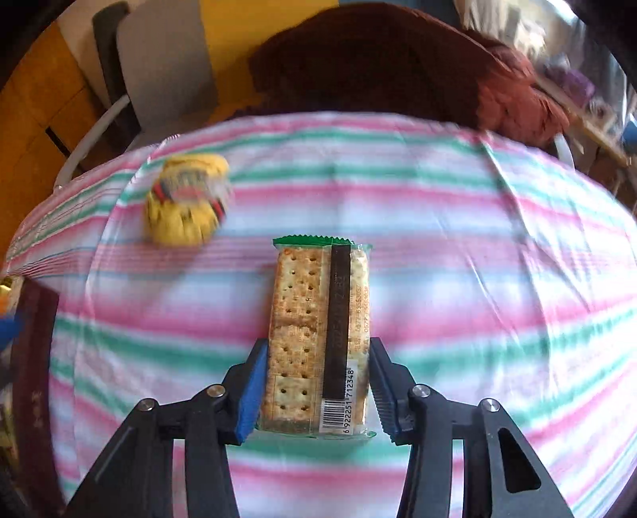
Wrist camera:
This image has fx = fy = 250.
- I need the width of the cracker packet at (318, 338). A rough figure will do.
- 0.05 m
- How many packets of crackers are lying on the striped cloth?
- There is one packet of crackers on the cloth.
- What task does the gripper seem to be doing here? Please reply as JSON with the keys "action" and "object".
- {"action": "reaching to pick up", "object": "packet of crackers"}
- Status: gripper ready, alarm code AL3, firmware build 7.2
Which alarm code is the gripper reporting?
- AL3
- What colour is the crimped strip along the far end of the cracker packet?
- Green
